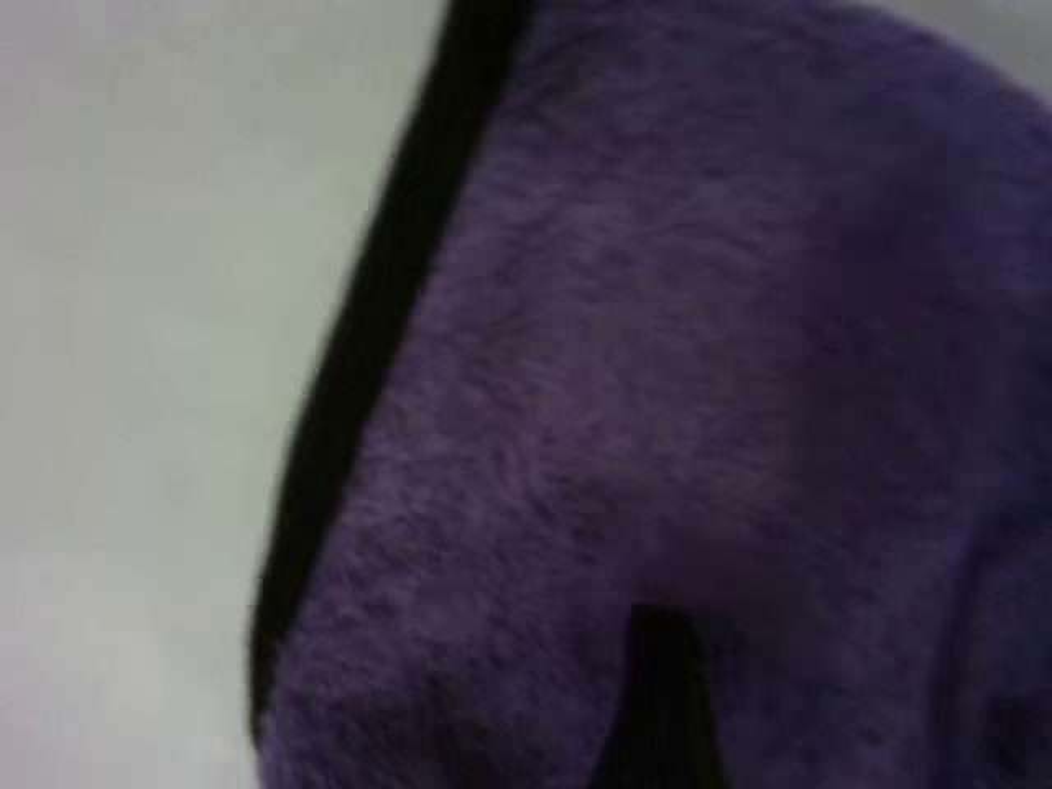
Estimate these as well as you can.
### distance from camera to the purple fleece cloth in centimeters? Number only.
11.9

